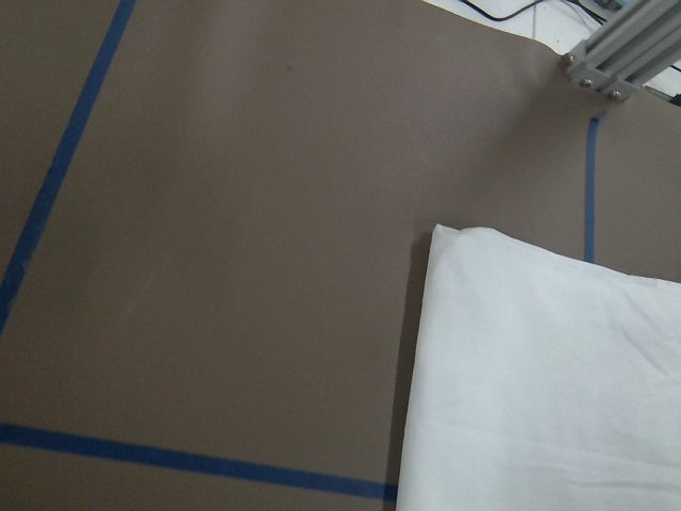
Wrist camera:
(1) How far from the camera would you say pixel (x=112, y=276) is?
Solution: It's about 29.5 centimeters away.
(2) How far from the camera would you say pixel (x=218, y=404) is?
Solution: It's about 29.3 centimeters away.
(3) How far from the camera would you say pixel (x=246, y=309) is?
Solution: It's about 31.3 centimeters away.
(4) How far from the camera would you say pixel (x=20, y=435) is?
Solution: It's about 26.0 centimeters away.
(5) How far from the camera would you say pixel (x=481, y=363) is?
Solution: It's about 34.9 centimeters away.
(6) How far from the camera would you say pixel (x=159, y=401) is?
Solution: It's about 28.4 centimeters away.
